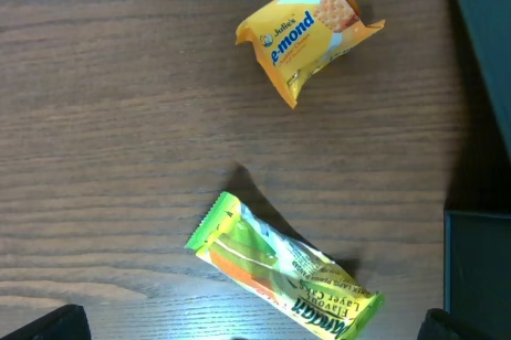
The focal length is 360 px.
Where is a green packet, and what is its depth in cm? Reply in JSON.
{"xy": [281, 269], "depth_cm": 22.4}
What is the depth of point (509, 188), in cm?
23.3
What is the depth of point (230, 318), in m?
0.249
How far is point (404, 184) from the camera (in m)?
0.238
